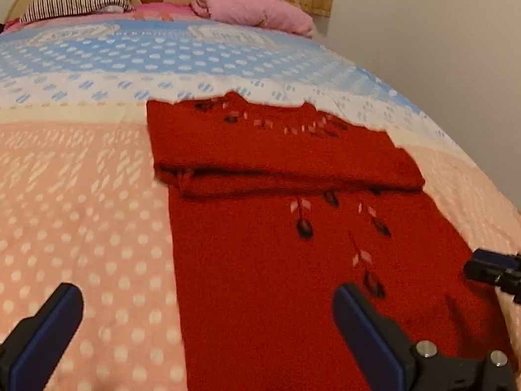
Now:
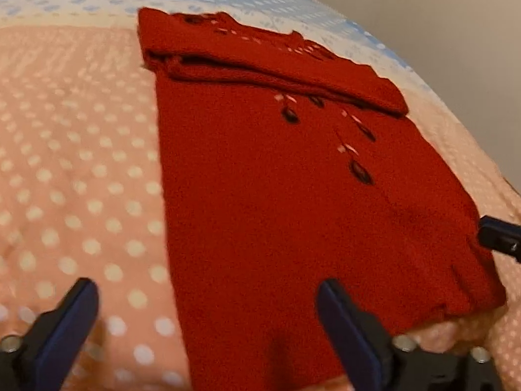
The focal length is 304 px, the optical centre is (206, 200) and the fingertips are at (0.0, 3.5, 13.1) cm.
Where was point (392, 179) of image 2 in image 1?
[406, 283]
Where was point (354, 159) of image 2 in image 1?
[368, 270]
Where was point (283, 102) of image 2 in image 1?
[298, 212]
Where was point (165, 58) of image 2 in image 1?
[177, 172]
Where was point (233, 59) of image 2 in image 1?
[246, 166]
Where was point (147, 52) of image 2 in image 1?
[158, 165]
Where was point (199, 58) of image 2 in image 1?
[211, 170]
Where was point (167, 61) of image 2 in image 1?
[179, 176]
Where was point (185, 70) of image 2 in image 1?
[198, 186]
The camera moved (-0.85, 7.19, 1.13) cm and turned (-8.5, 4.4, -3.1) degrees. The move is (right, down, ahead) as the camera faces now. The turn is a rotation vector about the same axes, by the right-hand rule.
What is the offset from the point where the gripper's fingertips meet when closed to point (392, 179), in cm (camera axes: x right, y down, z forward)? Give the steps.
Same point in image 1: (406, 283)
Lens distortion: too large to triangulate
Depth by eye ≈ 25.1 cm
Right of the camera ≈ 17.8 cm
Down from the camera ≈ -2.0 cm
From the fingertips = (right, down, depth) - fingertips = (17.8, -2.0, 25.1) - (0.0, 3.5, 13.1) = (17.8, -5.5, 12.0) cm
If I closed now, would that point be between the fingertips? no
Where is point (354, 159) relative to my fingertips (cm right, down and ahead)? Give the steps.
Same point in image 1: (368, 270)
Lens distortion: too large to triangulate
Depth by eye ≈ 26.0 cm
Right of the camera ≈ 13.9 cm
Down from the camera ≈ -3.9 cm
From the fingertips = (right, down, depth) - fingertips = (13.9, -3.9, 26.0) - (0.0, 3.5, 13.1) = (13.9, -7.4, 12.9) cm
If I closed now, would that point be between the fingertips? no
